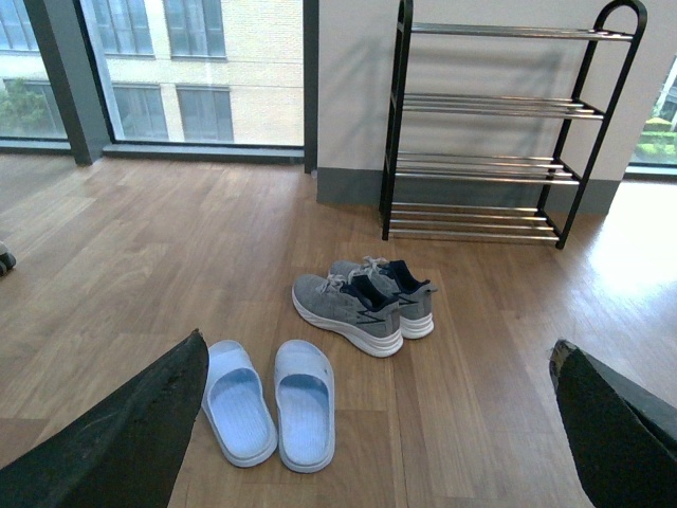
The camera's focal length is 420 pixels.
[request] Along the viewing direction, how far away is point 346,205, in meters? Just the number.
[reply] 1.357
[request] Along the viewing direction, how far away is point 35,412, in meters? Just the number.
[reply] 0.672
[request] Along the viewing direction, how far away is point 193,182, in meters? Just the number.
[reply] 1.534
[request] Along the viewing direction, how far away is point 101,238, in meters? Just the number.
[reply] 1.182
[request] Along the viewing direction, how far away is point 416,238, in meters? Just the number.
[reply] 1.177
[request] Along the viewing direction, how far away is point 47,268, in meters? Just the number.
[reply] 1.051
